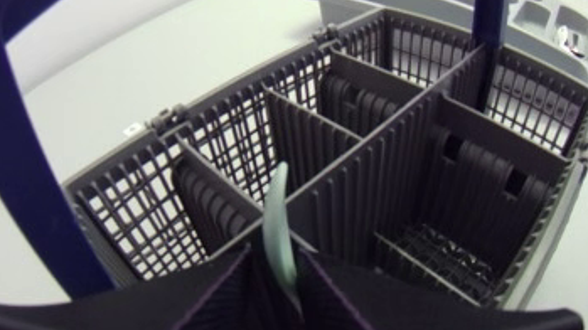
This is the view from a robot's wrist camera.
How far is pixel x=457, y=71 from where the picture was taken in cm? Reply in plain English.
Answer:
17.1 centimeters.
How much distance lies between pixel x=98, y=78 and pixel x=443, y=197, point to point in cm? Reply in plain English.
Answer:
I get 45.2 centimeters.
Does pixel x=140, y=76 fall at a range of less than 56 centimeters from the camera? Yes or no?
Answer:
yes
